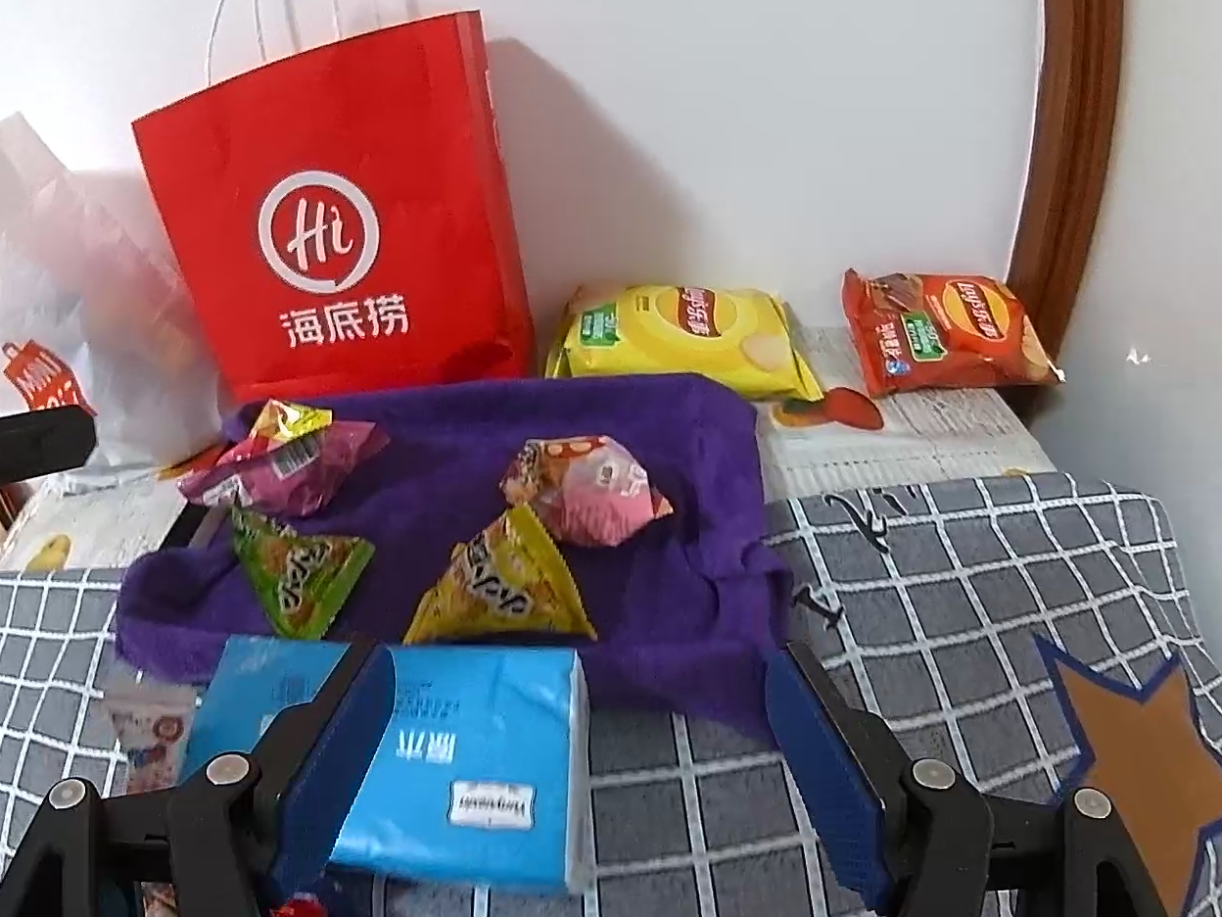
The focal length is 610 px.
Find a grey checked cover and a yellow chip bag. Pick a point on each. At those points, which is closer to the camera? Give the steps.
Grey checked cover: pixel (911, 609), depth ≈ 26.8 cm
Yellow chip bag: pixel (686, 334), depth ≈ 40.8 cm
Comparison: 26.8 < 40.8
Closer: grey checked cover
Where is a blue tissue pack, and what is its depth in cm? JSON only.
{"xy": [459, 766], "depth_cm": 17.9}
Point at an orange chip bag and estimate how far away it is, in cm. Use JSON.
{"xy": [940, 334], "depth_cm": 39.9}
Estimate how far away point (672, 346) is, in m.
0.402
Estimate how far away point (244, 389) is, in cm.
40.5
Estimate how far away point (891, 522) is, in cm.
30.8
